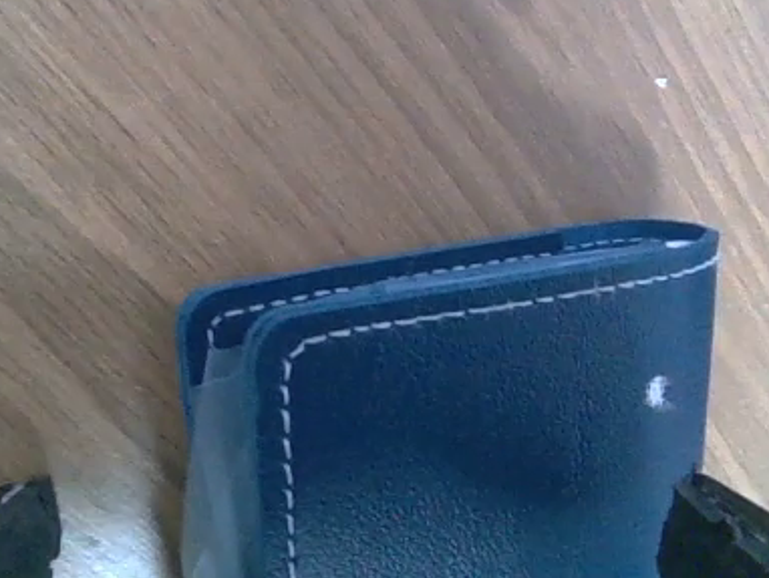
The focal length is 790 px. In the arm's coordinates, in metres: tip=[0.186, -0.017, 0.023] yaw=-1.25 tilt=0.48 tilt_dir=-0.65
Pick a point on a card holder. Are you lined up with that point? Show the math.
Card holder: at (474, 462)
Spot straight below the gripper: (355, 531)
Offset right in the image ≈ 0.013 m
Offset up in the image ≈ 0.009 m
Image right, in the arm's axes = (cos(yaw), sin(yaw)) = (cos(-1.25), sin(-1.25)) = (0.315, -0.949)
Image up, in the arm's axes = (-sin(yaw), cos(yaw)) = (0.949, 0.315)
Move = offset right × image right + offset up × image up = 0.013 × (0.315, -0.949) + 0.009 × (0.949, 0.315) = (0.013, -0.010) m
Goal = tip + move = (0.186, -0.017) + (0.013, -0.010) = (0.199, -0.027) m
Length of the move = √(0.013² + (-0.010)²) = 0.016 m
Lined up (within 0.02 m)? 0.016 < 0.02, so yes
